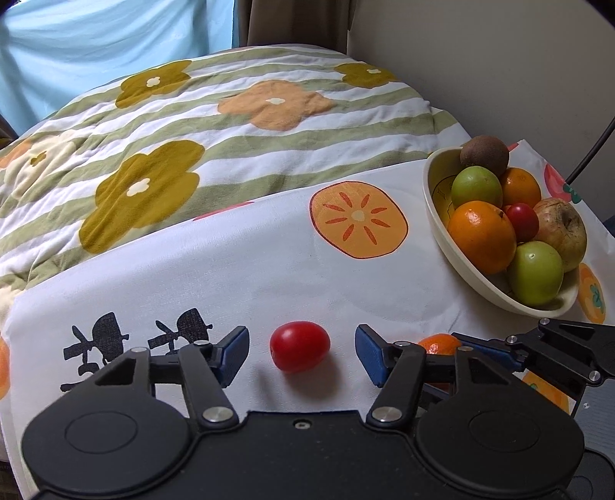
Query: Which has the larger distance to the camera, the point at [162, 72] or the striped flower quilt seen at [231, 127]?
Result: point at [162, 72]
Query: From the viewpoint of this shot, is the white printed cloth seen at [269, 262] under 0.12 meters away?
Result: No
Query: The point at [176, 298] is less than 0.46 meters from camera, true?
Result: Yes
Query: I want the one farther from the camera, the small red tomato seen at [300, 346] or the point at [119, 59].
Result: point at [119, 59]
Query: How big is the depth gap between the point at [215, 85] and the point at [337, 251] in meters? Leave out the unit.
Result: 0.483
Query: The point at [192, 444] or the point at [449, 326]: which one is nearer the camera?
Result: point at [192, 444]
